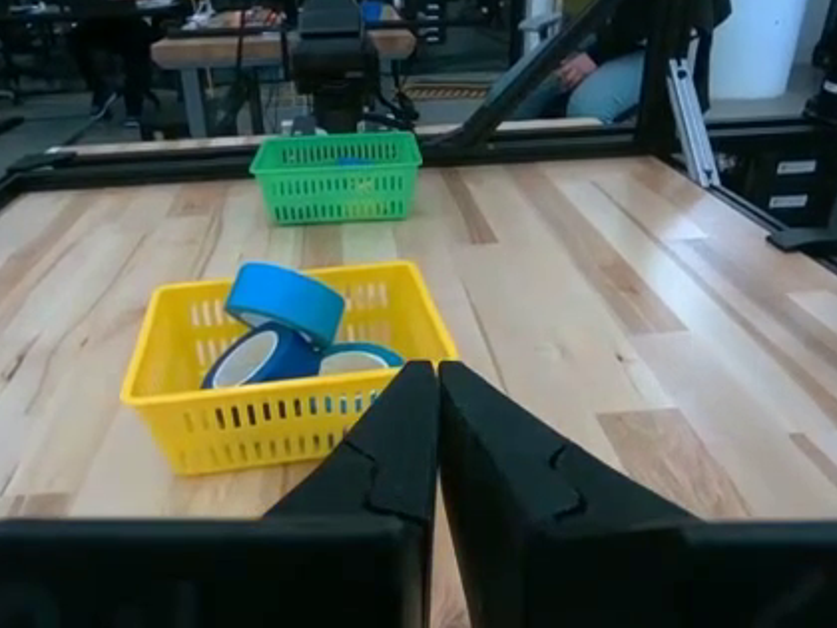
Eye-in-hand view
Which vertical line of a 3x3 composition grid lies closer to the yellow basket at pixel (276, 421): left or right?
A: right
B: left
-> B
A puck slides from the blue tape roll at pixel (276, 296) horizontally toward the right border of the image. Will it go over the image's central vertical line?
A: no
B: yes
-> B
